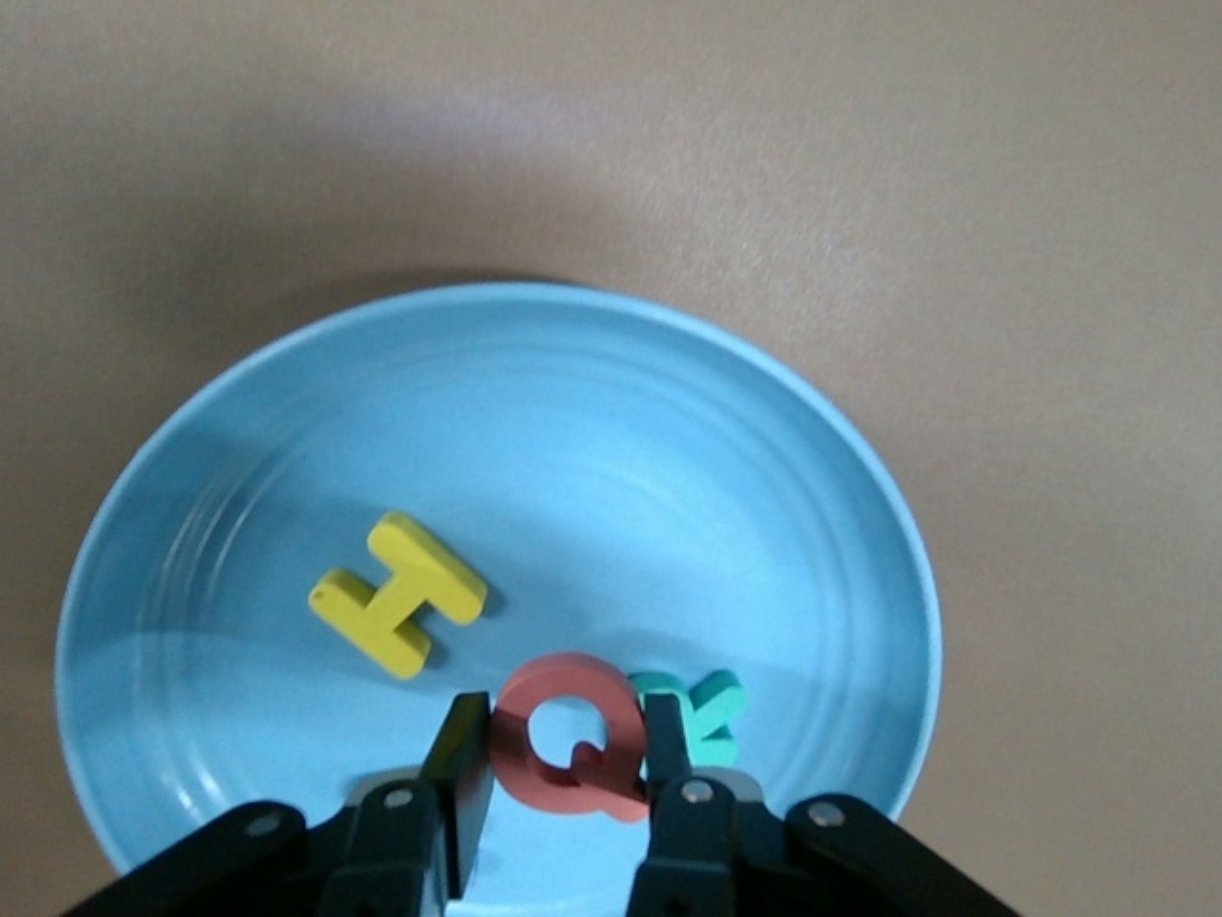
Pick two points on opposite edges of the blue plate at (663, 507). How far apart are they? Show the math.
True size ≈ 17.6 cm
Edges: (68, 593), (918, 534)
Apparent size = √((918 − 68)² + (593 − 534)²) = 852 px
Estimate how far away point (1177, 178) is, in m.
0.171
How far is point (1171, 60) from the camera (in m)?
0.163
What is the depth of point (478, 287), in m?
0.135
